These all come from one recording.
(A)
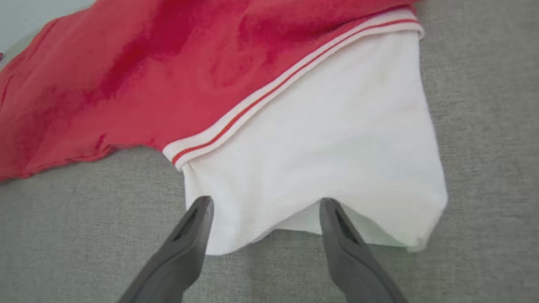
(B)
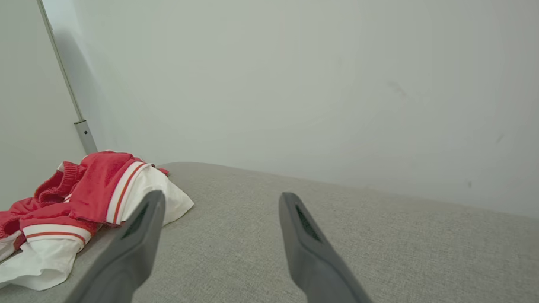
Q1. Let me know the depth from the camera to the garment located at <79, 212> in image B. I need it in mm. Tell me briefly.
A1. 307 mm, roughly.

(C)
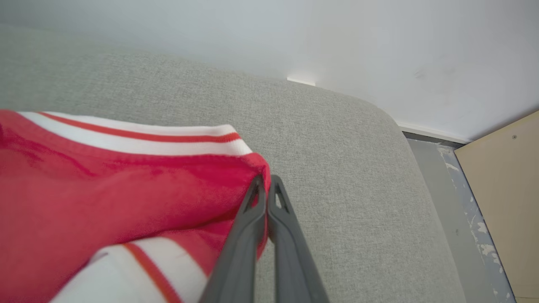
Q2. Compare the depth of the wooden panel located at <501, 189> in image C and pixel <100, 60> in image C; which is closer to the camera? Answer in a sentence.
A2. Pixel <100, 60> in image C is closest.

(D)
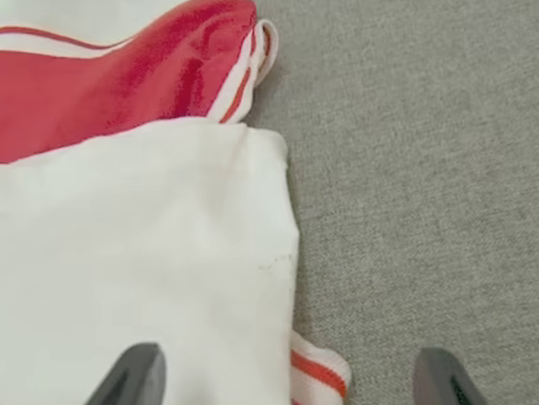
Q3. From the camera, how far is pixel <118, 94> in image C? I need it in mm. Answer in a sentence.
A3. It's about 194 mm away.

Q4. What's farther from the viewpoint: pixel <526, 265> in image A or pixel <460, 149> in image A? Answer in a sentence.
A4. Pixel <460, 149> in image A is the more distant one.

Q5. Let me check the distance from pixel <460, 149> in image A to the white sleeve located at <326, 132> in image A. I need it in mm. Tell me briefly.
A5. Somewhere around 59 mm.

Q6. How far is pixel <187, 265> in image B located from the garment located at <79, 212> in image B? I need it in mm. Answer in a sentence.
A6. I'd say 152 mm.

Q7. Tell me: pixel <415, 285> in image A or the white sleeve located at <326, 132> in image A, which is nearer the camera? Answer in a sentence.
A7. Pretty sure it's pixel <415, 285> in image A.

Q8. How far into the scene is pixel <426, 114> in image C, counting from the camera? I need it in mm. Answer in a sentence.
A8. Its depth is about 662 mm.

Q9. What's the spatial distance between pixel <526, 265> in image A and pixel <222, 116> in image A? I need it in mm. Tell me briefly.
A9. 150 mm or so.

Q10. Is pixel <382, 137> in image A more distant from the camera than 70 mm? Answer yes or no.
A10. yes

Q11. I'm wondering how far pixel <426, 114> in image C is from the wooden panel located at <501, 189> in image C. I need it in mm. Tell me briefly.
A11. Approximately 356 mm.

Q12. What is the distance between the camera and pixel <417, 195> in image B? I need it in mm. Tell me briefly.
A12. Looks like 619 mm.

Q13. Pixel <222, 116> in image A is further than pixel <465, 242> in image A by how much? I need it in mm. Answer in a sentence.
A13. Pixel <222, 116> in image A is 54 mm farther back.

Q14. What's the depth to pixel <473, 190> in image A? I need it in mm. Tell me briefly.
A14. Maybe 112 mm.

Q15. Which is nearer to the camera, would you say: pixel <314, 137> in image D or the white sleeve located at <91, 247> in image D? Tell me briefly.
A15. The white sleeve located at <91, 247> in image D.

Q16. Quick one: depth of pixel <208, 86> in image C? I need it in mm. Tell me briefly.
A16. 228 mm.

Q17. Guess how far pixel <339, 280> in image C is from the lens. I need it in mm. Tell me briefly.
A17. 168 mm, roughly.

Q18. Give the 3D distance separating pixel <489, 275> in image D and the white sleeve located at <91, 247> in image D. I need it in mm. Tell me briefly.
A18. 100 mm

